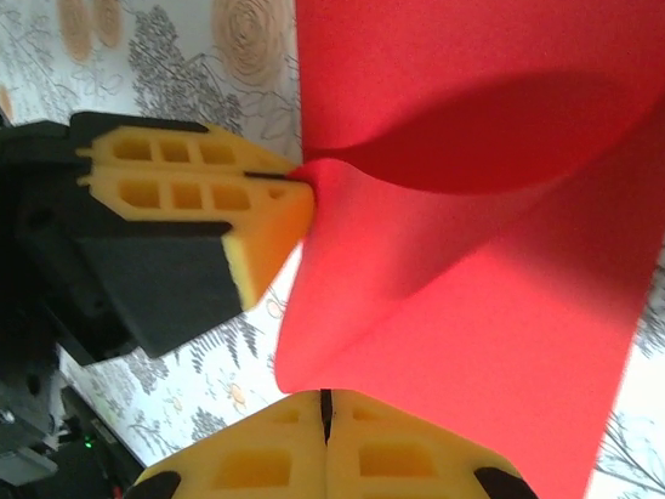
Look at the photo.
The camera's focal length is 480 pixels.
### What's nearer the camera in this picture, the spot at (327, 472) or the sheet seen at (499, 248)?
spot at (327, 472)

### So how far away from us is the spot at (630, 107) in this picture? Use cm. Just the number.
8.8

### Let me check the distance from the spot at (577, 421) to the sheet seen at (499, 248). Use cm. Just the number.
4.6

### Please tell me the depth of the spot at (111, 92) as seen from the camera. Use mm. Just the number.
233

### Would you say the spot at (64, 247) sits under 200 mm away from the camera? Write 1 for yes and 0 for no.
1

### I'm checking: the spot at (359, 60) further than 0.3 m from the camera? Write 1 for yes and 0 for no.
0

